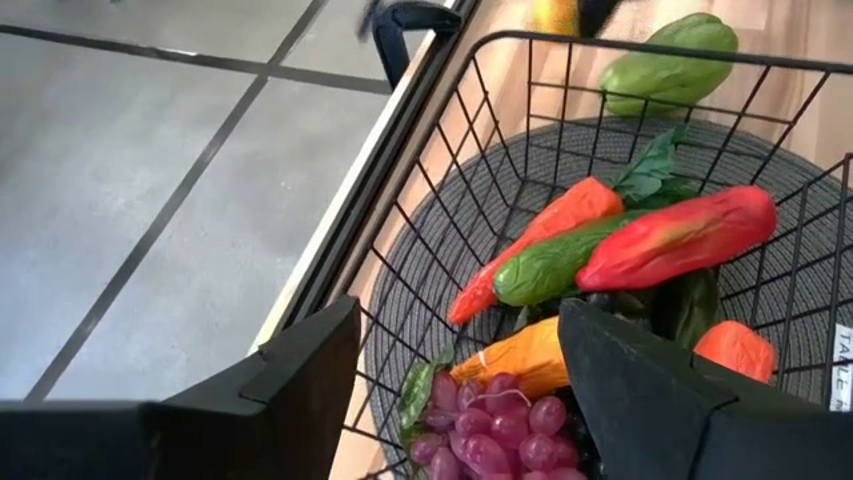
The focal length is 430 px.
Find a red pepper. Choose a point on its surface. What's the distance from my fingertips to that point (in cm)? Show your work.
Where the fingertips would meet: pixel (469, 319), depth ≈ 11.0 cm
Red pepper: pixel (683, 239), depth ≈ 24.4 cm
Ahead = object depth - fingertip depth = 24.4 - 11.0 = 13.4 cm
Right of the fingertips ≈ 13.4 cm
Down from the fingertips ≈ -2.2 cm
Total distance = √(ahead² + right² + down²) = √(13.4² + 13.4² + (-2.2)²) = 19.1 cm
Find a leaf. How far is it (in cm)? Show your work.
Pixel: (637, 184)
Opposite edges: (643, 152), (669, 176)
Size in pixels = √((669 - 643)² + (176 - 152)²) = 35 px
Real size ≈ 2.4 cm
Distance = focal length × real size / size in pixels = 430 × 2.4 / 35 = 29.5 cm
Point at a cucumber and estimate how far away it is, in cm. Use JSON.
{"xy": [535, 278], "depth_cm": 25.6}
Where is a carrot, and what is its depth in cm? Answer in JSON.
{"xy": [729, 346], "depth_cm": 21.2}
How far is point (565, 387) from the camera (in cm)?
24.7
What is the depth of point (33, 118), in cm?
215.8
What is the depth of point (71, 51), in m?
2.39
